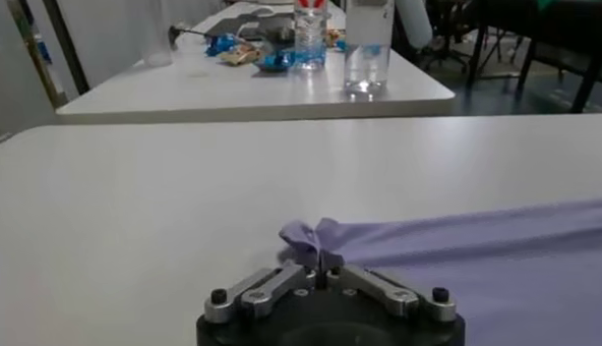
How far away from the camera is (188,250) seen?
0.775ft

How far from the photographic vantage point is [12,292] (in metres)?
0.20

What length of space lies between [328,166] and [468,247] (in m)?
0.15

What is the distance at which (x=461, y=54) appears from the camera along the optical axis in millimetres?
3600

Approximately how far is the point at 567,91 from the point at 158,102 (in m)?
3.46

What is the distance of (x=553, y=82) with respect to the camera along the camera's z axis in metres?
3.04

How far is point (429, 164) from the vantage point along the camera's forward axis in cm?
33.4

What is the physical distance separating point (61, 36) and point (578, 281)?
6.480 feet

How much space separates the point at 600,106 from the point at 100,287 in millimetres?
3323

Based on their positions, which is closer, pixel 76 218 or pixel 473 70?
pixel 76 218

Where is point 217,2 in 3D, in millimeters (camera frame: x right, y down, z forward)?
(-1081, -2187, 4315)

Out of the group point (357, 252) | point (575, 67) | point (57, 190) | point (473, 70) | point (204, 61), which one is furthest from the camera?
point (473, 70)

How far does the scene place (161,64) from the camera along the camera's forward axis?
72.1 centimetres

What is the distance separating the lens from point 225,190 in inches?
11.83

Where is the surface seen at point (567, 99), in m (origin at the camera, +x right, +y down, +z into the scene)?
(2.146, -0.591, 2.698)

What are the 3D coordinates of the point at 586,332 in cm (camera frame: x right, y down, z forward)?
(15.4, 8.6, 18.0)

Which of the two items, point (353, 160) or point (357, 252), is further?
point (353, 160)

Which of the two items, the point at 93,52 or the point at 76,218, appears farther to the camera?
the point at 93,52

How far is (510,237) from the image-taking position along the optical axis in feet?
0.80

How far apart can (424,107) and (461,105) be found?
2466 mm

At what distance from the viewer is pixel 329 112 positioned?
48.9 centimetres

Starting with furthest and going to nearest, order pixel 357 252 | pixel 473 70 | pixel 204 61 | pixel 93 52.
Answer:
pixel 473 70 → pixel 93 52 → pixel 204 61 → pixel 357 252

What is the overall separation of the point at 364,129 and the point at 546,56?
9.622 ft
